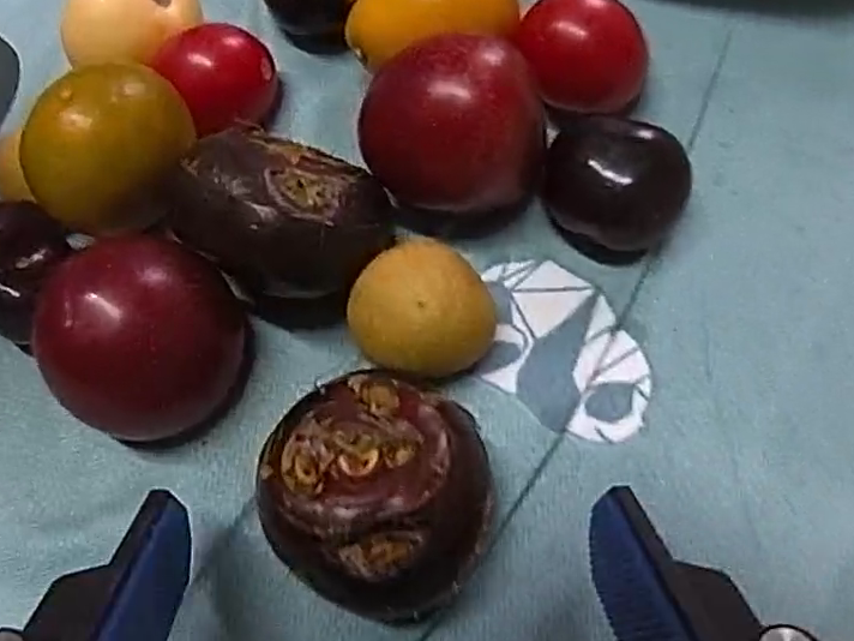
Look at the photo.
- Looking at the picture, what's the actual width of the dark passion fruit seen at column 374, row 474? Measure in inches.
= 1.6
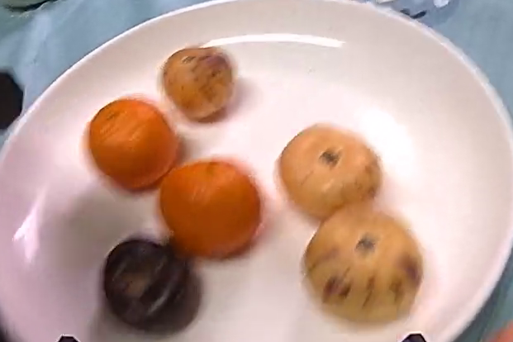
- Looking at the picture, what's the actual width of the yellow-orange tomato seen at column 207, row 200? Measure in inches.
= 1.6
